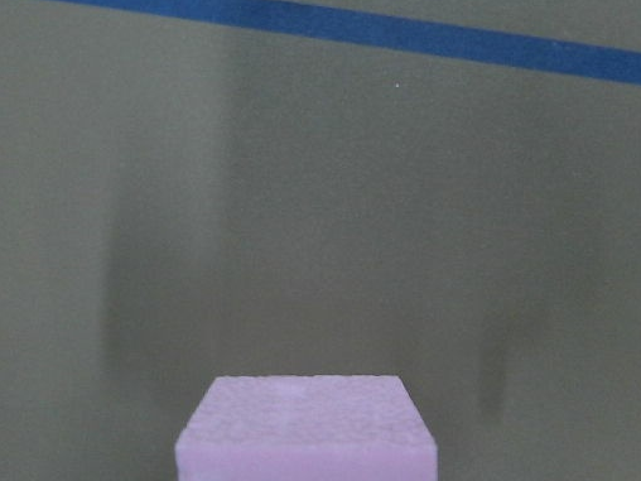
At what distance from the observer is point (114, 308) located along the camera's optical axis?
0.617 feet

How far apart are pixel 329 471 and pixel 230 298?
0.246 feet

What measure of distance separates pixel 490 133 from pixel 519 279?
0.158 feet

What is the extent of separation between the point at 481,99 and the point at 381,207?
0.046 meters

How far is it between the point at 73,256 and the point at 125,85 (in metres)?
0.058

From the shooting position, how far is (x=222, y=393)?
0.567 ft

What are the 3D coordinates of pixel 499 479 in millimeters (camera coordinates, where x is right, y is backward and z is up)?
(60, -194, -80)

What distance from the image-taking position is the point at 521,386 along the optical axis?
7.58 inches

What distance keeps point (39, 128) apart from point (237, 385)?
104 mm

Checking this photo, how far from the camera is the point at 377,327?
19.0 centimetres

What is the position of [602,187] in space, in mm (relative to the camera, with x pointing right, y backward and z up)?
(90, -189, 17)

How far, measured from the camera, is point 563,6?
18.6 centimetres

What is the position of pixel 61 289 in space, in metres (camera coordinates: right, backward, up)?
(-0.085, -0.187, -0.016)

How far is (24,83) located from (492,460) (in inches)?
7.69

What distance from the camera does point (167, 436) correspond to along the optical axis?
19.1 centimetres

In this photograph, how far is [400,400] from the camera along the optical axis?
6.54 inches

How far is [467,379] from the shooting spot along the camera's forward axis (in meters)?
0.192

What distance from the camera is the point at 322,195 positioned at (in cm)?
18.8
